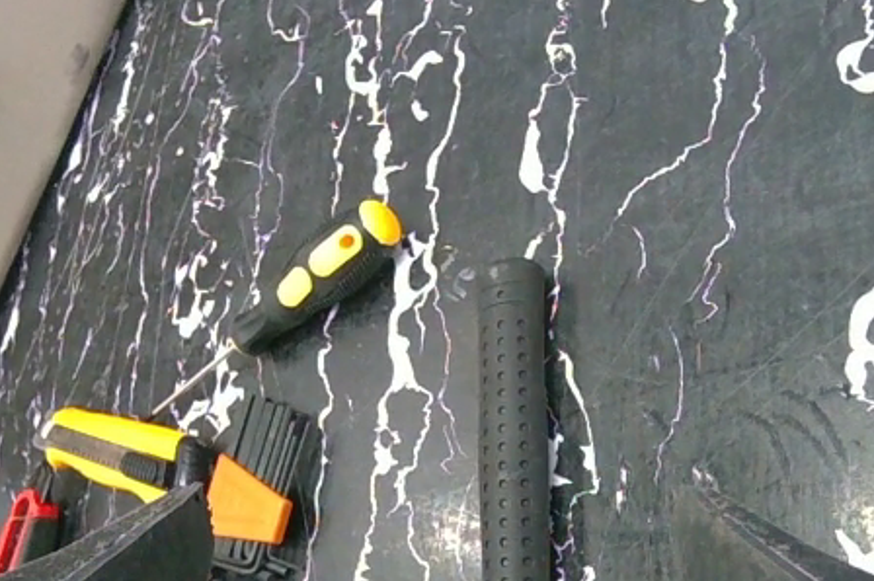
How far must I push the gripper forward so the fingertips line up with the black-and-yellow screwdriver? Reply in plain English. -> Depth-wise, along the approach, the black-and-yellow screwdriver lies in front of the fingers by 0.141 metres.
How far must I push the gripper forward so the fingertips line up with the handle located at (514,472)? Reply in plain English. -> Depth-wise, along the approach, the handle located at (514,472) lies in front of the fingers by 0.053 metres.
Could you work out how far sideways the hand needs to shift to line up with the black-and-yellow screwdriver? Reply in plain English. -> The left/right displacement of the black-and-yellow screwdriver relative to the tool tip is 0.033 metres to the left.
